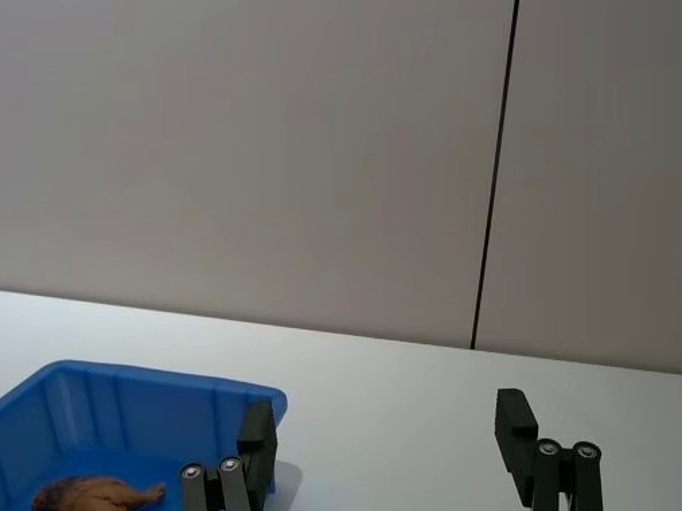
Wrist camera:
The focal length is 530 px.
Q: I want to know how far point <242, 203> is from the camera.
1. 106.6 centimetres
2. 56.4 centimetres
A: 2. 56.4 centimetres
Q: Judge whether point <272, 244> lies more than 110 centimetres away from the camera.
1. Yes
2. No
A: 2. No
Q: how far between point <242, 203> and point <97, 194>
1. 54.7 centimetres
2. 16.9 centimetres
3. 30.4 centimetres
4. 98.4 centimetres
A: 2. 16.9 centimetres
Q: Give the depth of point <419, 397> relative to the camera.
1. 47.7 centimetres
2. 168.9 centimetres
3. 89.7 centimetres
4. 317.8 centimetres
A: 1. 47.7 centimetres
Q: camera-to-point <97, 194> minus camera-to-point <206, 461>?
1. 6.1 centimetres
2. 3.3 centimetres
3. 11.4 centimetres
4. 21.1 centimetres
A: 4. 21.1 centimetres
